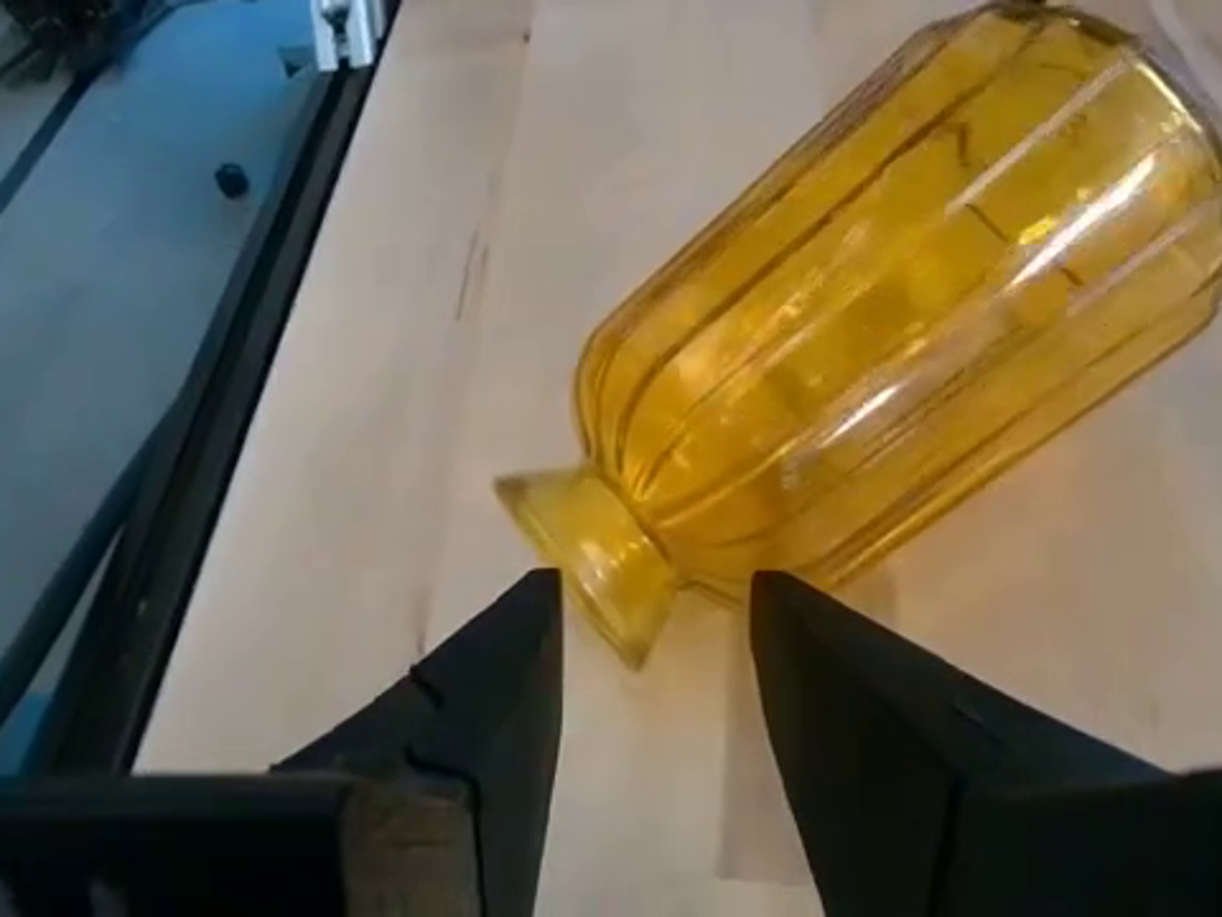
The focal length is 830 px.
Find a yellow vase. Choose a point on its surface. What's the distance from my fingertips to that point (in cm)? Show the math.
Where the fingertips would meet: at (674, 603), depth ≈ 10.9 cm
Yellow vase: at (971, 255), depth ≈ 10.6 cm
Ahead = object depth − fingertip depth = 10.6 − 10.9 = -0.3 cm
Right of the fingertips ≈ 3.8 cm
Down from the fingertips ≈ -4.5 cm
Total distance = √(ahead² + right² + down²) = √((-0.3)² + 3.8² + (-4.5)²) = 5.9 cm
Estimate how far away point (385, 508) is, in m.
0.172
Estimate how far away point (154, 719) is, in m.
0.153
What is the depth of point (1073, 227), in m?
0.105
